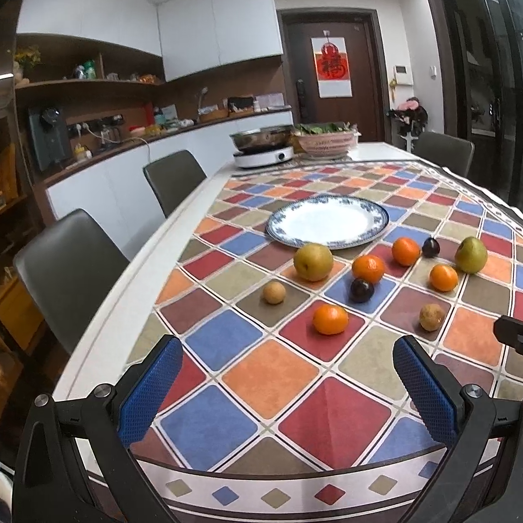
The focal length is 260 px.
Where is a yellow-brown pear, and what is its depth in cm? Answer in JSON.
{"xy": [314, 262], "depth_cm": 30.1}
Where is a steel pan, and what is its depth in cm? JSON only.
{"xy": [261, 138], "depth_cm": 87.8}
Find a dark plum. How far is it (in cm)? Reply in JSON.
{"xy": [362, 291], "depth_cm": 27.3}
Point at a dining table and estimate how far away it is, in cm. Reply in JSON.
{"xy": [133, 273], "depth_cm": 41.3}
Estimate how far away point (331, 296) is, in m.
0.299
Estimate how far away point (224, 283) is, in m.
0.350
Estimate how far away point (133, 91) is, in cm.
145.1
